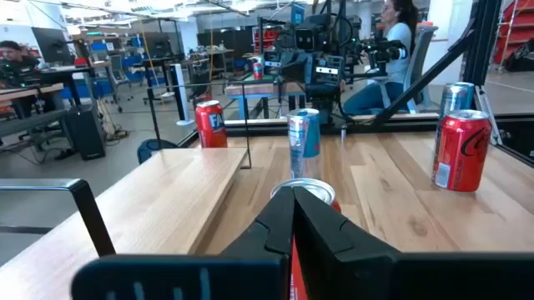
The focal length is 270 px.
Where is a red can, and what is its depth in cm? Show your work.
Position in the image: (462, 144)
Opposite edges: (456, 190), (467, 110)
Size in pixels = √((467 − 456)² + (190 − 110)²) = 81 px
Actual size ≈ 12.3 cm
Depth = focal length × actual size / size in pixels = 270 × 12.3 / 81 = 41.0 cm
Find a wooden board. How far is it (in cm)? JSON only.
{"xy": [158, 207], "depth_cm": 37.2}
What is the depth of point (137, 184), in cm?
44.0
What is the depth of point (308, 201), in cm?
8.9
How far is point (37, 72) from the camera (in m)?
3.030
